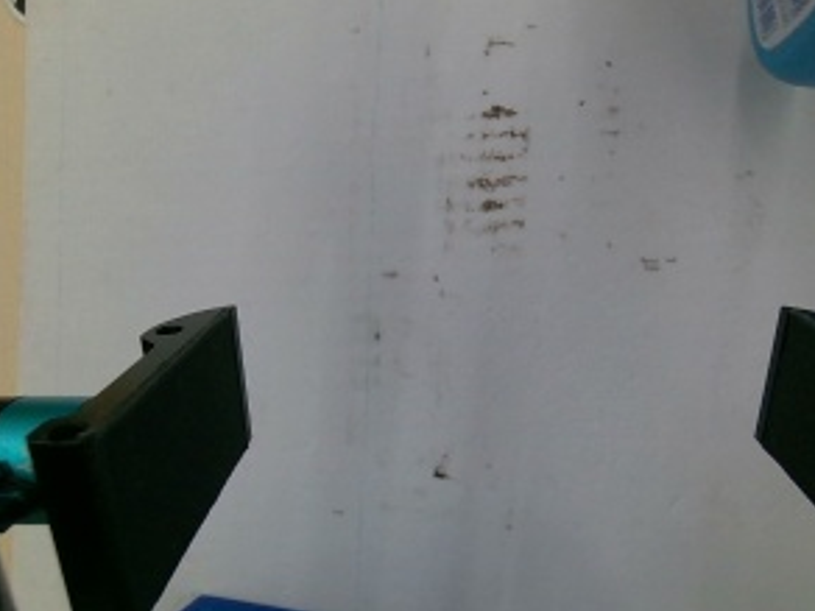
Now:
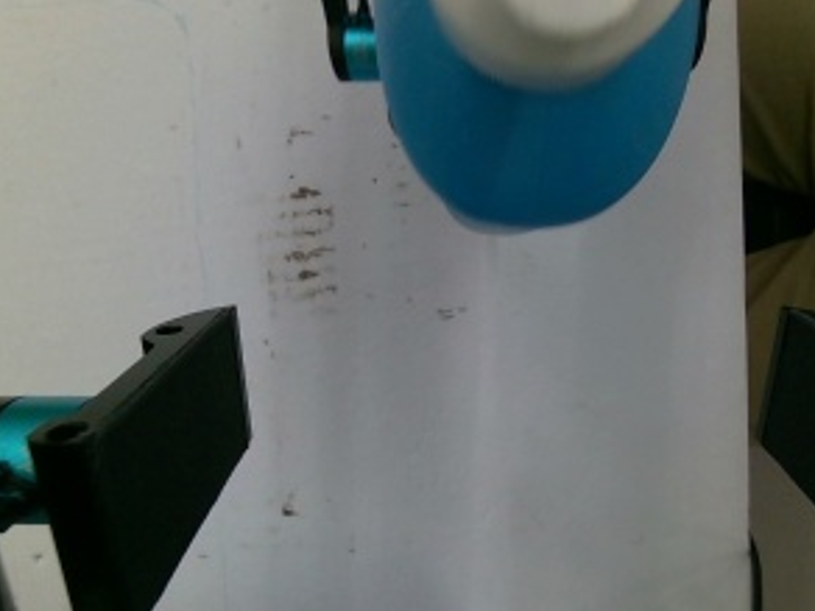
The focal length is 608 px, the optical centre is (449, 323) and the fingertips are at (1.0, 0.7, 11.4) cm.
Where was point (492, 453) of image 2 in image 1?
[690, 431]
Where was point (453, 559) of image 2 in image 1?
[628, 551]
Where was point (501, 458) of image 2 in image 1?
[700, 439]
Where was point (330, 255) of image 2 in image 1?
[521, 185]
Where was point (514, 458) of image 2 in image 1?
[717, 441]
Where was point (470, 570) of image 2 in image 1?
[647, 567]
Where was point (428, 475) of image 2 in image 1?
[609, 450]
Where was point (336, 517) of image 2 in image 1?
[495, 486]
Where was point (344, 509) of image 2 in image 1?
[505, 478]
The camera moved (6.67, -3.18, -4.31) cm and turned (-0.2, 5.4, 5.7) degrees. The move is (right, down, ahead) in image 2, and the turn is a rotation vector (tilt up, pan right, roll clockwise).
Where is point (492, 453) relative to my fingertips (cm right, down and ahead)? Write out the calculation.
Same point in image 1: (690, 431)
Lens distortion: small
With the camera's turn undone = (690, 431) rotated by (0.2, -5.4, -5.7) degrees = (635, 404)
Parallax in x = 635 − 492 = 143 px
Pixels from centre = 635 − 449 = 186 px
Depth = (focal length × move right − pixels from centre × move ahead) ÷ parallax = (608 × 6.67 − 186 × (-4.31)) ÷ 143 = (4055.36 − (-801.66)) ÷ 143 = 4857.02 ÷ 143 = 34.0 cm
Right of the camera = (x − centre x) × depth ÷ focal length = (492 − 449) × 34.0 ÷ 608 = 2.4 cm
Down from the camera = (y − centre y) × depth ÷ focal length = (453 − 323) × 34.0 ÷ 608 = 7.3 cm
Offset = (right, down, depth) − fingertips = (2.4, 7.3, 34.0) − (1.0, 0.7, 11.4) = (1.4, 6.6, 22.6) cm
Between the fingers? no
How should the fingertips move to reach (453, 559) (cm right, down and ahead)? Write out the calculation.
Same point in image 1: (628, 551)
Lens distortion: small
With the camera's turn undone = (628, 551) rotated by (0.2, -5.4, -5.7) degrees = (588, 527)
Parallax in x = 588 − 453 = 135 px
Pixels from centre = 588 − 449 = 139 px
Depth = (focal length × move right − pixels from centre × move ahead) ÷ parallax = (608 × 6.67 − 139 × (-4.31)) ÷ 135 = (4055.36 − (-599.09)) ÷ 135 = 4654.45 ÷ 135 = 34.5 cm
Right of the camera = (x − centre x) × depth ÷ focal length = (453 − 449) × 34.5 ÷ 608 = 0.2 cm
Down from the camera = (y − centre y) × depth ÷ focal length = (559 − 323) × 34.5 ÷ 608 = 13.4 cm
Offset = (right, down, depth) − fingertips = (0.2, 13.4, 34.5) − (1.0, 0.7, 11.4) = (-0.8, 12.7, 23.1) cm
Between the fingers? no
